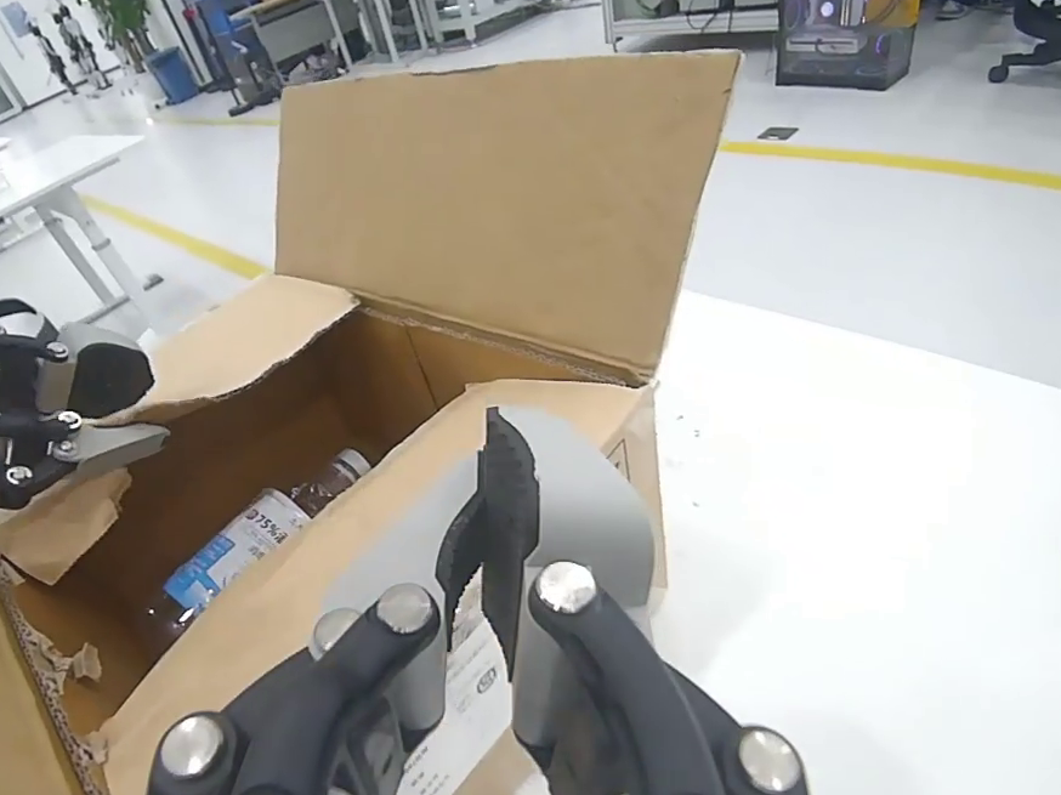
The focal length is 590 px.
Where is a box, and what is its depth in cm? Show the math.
Pixel: (846, 16)
Edge pixels: (780, 17), (916, 24)
Span in the image = √((916 - 780)² + (24 - 17)²) = 136 px
Real span ≈ 51.2 cm
Depth = focal length × real span / span in the image = 590 × 51.2 / 136 = 222.1 cm
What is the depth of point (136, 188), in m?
3.840
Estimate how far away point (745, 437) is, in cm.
40.7
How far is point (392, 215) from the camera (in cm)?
31.6
